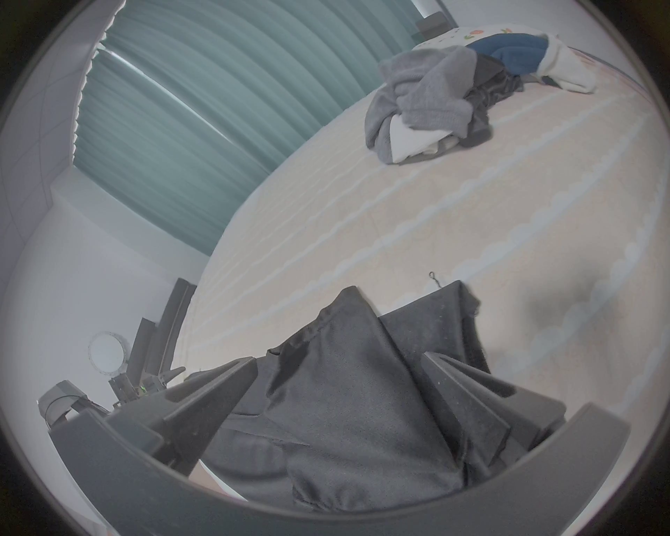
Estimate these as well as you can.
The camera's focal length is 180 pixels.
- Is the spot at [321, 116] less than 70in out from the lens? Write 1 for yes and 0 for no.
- 1
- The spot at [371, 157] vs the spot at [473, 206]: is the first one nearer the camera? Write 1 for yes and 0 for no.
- 0
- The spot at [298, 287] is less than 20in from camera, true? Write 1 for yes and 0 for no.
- 1
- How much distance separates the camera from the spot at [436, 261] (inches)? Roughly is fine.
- 6in
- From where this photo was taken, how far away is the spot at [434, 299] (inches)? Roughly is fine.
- 5in
